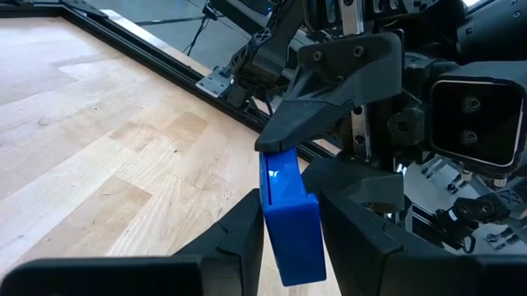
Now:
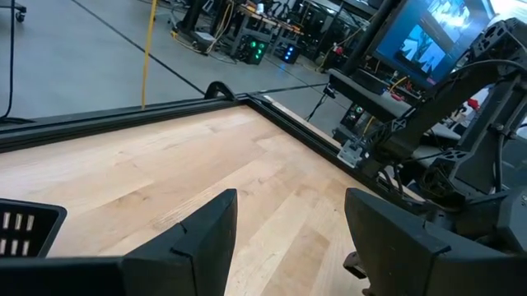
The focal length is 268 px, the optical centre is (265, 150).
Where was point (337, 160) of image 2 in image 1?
[195, 89]
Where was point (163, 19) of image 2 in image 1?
out of view
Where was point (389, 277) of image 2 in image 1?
on the gripper
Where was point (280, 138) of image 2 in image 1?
[112, 63]
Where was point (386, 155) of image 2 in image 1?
[254, 80]
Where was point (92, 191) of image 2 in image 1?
out of view
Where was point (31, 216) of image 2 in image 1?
out of view
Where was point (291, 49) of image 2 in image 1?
out of view
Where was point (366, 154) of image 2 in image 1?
[231, 80]
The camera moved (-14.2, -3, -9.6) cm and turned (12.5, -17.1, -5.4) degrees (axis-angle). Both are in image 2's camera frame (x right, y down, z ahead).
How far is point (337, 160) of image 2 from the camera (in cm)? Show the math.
Match in image 1: (195, 89)
Lens distortion: small
With the camera's turn undone = (195, 89) rotated by (-12.5, 17.1, 5.4) degrees = (280, 147)
Shift in x = 280 − 337 = -57 px
Pixels from centre = 280 − 265 = 15 px
Depth = (focal length × move right − pixels from centre × move ahead) ÷ shift = (268 × (-14.2) − 15 × (-9.6)) ÷ (-57) = (-3805.6 − (-144)) ÷ (-57) = -3661.6 ÷ (-57) = 64.2 cm
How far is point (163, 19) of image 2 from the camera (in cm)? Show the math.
Match in image 1: out of view, so can't triangulate
Depth ≈ 451.8 cm
